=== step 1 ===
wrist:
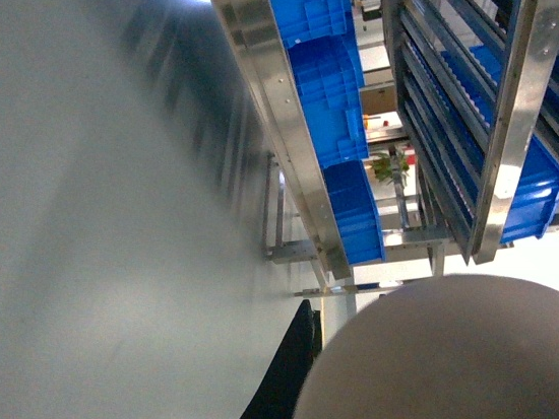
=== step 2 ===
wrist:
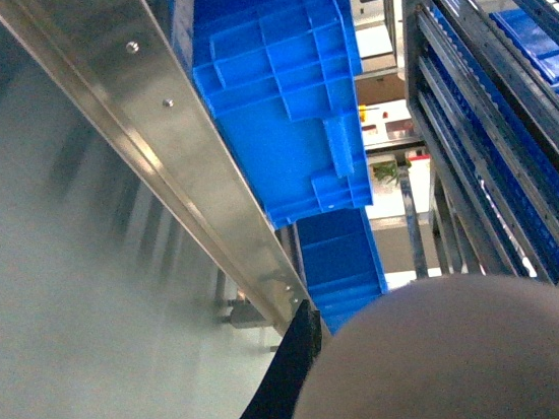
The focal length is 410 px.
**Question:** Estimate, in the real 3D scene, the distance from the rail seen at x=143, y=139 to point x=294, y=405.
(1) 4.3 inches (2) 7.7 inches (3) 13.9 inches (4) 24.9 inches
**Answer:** 3

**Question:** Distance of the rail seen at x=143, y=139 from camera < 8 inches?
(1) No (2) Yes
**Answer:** 1

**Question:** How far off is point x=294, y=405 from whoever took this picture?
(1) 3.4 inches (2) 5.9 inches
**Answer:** 1

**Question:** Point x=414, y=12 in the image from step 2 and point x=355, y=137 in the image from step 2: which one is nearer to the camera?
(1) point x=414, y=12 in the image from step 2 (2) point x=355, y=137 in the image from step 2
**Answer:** 2

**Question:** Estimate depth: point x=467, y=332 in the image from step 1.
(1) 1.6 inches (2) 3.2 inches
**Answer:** 2

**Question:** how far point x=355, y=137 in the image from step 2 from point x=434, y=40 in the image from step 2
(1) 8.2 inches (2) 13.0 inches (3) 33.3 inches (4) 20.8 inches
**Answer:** 3

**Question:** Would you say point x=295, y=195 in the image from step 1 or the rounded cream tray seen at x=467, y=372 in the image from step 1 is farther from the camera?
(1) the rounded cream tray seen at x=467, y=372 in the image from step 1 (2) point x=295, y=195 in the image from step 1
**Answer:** 2

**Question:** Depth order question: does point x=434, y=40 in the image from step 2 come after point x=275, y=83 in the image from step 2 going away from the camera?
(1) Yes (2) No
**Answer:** 1

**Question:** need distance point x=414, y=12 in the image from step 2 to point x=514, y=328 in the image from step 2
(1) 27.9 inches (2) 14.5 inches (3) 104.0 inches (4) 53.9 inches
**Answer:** 4

